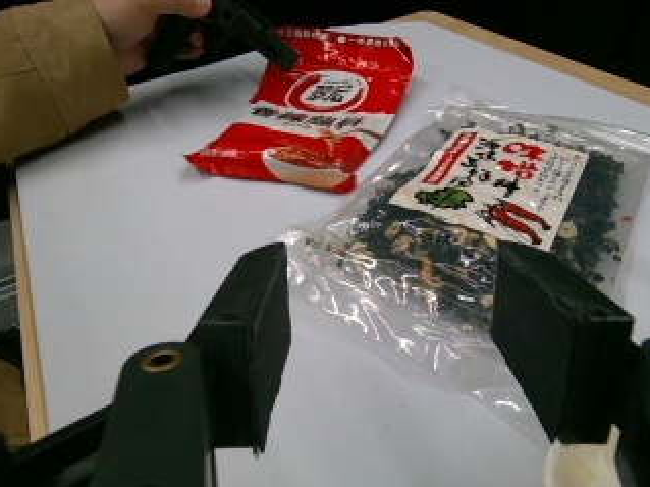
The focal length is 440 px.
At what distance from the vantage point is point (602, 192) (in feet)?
0.904

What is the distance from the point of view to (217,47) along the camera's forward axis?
44.9 centimetres

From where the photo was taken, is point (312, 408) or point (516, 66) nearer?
point (312, 408)

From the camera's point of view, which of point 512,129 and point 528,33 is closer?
point 512,129

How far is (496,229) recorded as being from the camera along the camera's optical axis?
10.00 inches

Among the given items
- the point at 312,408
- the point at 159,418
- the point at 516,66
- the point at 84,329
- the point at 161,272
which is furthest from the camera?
the point at 516,66

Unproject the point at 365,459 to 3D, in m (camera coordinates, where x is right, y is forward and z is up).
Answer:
(0.019, 0.197, -0.097)

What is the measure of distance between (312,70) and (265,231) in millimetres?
232

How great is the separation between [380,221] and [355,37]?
267 mm

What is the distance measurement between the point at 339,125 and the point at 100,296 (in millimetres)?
234

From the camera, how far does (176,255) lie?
1.016ft

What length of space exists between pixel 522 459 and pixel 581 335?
0.499 feet

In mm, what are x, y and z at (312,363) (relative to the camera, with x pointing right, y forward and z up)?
(-6, 236, -64)

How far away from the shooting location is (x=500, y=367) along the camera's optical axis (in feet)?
0.686

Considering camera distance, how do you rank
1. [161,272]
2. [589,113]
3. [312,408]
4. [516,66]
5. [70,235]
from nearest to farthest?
1. [312,408]
2. [161,272]
3. [70,235]
4. [589,113]
5. [516,66]

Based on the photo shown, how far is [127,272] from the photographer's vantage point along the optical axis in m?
0.305

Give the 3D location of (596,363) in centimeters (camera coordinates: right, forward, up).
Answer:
(4.3, 6.8, -1.9)

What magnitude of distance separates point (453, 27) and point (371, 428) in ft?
1.821

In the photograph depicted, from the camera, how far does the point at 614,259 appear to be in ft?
0.785

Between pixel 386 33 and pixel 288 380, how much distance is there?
0.491m

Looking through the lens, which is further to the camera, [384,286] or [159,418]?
[384,286]

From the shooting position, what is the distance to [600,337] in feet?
0.217

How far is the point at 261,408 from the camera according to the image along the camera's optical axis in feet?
0.249
